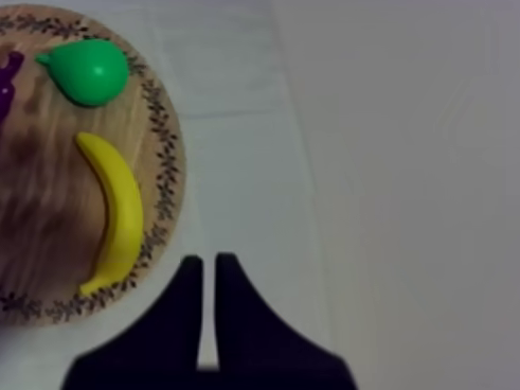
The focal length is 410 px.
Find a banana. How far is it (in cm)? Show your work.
Location: (119, 254)
Endpoints: (108, 142), (111, 283)
Size in the image = √((111 − 108)² + (283 − 142)²) = 141 px
Physical size ≈ 12.5 cm
Distance = focal length × physical size ÷ size in the image = 410 × 12.5 ÷ 141 = 36.3 cm
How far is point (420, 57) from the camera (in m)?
0.420
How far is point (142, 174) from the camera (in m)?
0.400
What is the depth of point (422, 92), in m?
0.427
